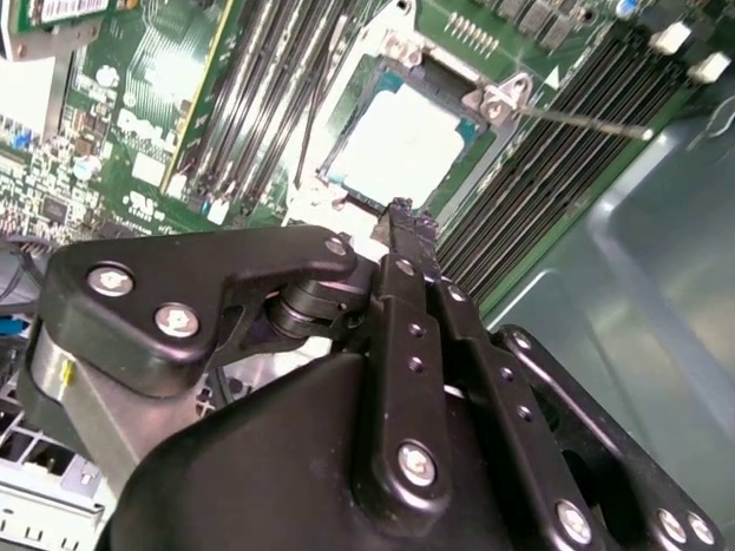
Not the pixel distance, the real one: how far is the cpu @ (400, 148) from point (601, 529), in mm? My estimate is 158 mm.
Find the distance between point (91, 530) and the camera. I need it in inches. About 9.7 in.
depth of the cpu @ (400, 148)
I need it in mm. Somewhere near 196 mm.
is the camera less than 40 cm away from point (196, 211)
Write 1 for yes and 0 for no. 1
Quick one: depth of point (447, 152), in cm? Looks like 19.7 cm.
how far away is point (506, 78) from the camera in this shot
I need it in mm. It's roughly 186 mm from the lens.
